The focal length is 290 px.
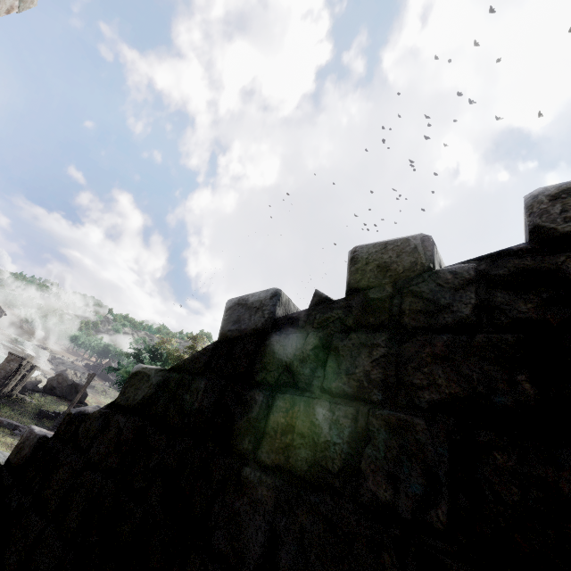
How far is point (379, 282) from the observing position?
2.09 m

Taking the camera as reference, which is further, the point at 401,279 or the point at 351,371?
the point at 401,279

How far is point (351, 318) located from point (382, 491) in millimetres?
1007

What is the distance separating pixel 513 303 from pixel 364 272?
0.93 meters

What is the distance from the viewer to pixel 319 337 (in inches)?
82.0

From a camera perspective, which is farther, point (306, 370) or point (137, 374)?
point (137, 374)

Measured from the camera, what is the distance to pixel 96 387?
2714 inches

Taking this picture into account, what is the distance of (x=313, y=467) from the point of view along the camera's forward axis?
157 cm

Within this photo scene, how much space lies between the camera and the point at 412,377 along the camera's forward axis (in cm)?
156

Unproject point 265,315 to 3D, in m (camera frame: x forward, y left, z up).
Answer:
(2.53, 0.18, -0.26)

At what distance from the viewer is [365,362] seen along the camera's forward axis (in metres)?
1.77

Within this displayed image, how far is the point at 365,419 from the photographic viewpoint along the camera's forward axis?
157cm

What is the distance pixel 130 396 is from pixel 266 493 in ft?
6.37

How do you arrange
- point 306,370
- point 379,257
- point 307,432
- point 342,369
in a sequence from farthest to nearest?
point 379,257
point 306,370
point 342,369
point 307,432

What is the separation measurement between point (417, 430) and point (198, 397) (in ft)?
5.69

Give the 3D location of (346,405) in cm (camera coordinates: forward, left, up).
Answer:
(167, -36, -70)

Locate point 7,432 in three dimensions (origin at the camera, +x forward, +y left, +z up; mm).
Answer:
(17672, 17202, -9084)

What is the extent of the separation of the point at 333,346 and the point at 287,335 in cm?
43

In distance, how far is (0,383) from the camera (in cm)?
2216

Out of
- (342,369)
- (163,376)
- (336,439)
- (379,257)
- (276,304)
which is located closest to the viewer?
(336,439)

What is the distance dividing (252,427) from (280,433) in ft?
0.80

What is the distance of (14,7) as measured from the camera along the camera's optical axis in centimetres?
423

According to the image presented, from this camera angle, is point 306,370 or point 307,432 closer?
point 307,432
